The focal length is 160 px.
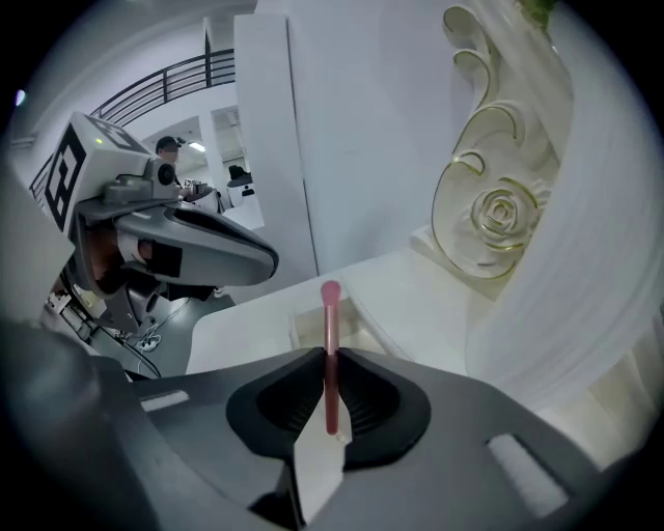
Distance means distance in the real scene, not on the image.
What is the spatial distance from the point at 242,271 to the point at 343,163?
0.432m

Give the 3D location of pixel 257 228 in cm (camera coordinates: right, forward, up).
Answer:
(-37.5, 73.2, 19.4)

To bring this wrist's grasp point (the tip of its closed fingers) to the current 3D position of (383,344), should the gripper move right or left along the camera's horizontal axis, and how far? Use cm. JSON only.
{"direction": "right", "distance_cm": 5.3}

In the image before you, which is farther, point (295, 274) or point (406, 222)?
point (295, 274)

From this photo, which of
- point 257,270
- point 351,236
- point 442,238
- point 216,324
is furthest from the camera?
point 351,236

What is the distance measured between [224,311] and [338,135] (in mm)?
526

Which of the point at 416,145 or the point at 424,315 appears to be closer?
the point at 424,315

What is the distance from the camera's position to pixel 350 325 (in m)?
0.227

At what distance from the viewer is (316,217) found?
28.37 inches

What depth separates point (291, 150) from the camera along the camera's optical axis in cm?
59.6

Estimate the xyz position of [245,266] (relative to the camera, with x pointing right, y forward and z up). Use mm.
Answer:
(-52, 87, 1)

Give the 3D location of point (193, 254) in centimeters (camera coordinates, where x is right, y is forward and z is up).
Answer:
(-7.3, 6.7, 0.7)

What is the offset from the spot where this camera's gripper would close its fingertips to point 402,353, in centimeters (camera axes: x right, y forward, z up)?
(6.5, 0.7, -1.8)

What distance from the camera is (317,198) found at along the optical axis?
2.084 feet

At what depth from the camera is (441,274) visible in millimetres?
182

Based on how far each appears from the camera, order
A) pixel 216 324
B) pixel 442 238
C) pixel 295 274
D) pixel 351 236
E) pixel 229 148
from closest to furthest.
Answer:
pixel 442 238 → pixel 216 324 → pixel 351 236 → pixel 295 274 → pixel 229 148

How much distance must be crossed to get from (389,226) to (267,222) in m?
0.621

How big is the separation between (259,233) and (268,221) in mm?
78

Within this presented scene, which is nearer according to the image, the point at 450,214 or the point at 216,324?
the point at 450,214

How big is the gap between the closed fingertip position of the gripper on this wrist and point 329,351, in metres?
0.010

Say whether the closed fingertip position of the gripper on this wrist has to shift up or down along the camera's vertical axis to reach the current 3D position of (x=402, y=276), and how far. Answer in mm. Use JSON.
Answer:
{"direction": "up", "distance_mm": 41}

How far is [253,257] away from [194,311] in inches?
68.99

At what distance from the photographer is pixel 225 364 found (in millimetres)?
193

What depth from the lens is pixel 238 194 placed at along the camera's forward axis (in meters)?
1.506

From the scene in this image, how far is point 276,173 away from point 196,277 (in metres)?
0.725

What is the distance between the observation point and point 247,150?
0.531 m

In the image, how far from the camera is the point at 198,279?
0.073 metres
